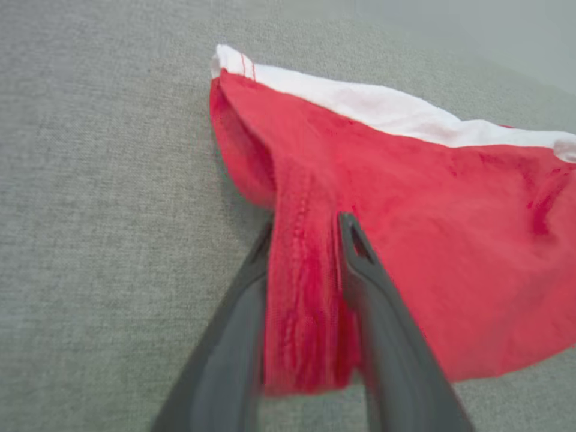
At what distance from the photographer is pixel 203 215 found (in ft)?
0.42

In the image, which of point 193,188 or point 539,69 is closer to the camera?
point 193,188

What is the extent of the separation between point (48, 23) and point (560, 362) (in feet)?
1.11

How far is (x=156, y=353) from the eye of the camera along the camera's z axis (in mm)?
102

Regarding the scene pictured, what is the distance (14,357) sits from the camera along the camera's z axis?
91mm

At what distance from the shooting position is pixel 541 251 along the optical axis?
5.26 inches

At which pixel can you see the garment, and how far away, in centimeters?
(459, 240), 12.3 centimeters

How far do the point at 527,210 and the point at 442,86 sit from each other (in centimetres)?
14.5

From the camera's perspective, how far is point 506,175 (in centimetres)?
17.3

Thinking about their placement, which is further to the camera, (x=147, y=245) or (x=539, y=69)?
(x=539, y=69)

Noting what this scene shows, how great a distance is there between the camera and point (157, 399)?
9.7 centimetres

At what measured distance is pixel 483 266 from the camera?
0.385ft

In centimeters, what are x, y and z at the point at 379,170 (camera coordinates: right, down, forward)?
(4.7, -2.4, 14.8)

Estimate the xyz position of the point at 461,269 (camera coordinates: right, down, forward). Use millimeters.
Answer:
(71, 22, 117)

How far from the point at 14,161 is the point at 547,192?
275 millimetres

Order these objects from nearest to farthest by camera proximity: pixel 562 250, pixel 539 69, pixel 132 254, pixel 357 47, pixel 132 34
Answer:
pixel 132 254
pixel 562 250
pixel 132 34
pixel 357 47
pixel 539 69

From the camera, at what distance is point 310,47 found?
215 millimetres

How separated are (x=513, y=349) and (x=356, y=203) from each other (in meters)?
0.09
